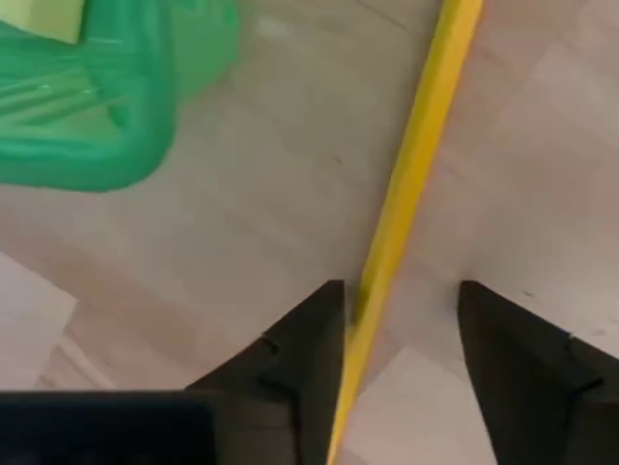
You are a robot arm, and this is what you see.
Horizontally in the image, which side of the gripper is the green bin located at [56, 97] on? left
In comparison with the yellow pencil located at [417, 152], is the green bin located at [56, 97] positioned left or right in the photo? left
